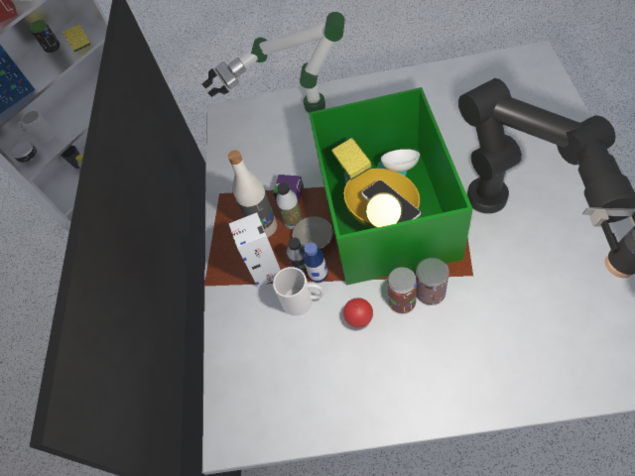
(1) What distance separates the bowl at pixel (400,159) from the camera?
Solution: 1.37 m
(2) Say whether the mug at pixel (292,286) is located less than 3 m from the camera that shot this. Return a boolean.
Solution: true
(3) how far away is the spot at (417,287) from the camera in this shot
Solution: 1.22 m
(4) Give me the range from the camera to the spot at (308,123).
Solution: 1.63 m
(5) How far is it from the bottle at pixel (288,205) over to the mug at pixel (292,286)?
Solution: 0.21 m
(6) What distance separates the bottle at pixel (288,205) from the camera?
Solution: 1.34 m
(7) Distance of the spot at (374,202) from the lens?
Solution: 1.19 m
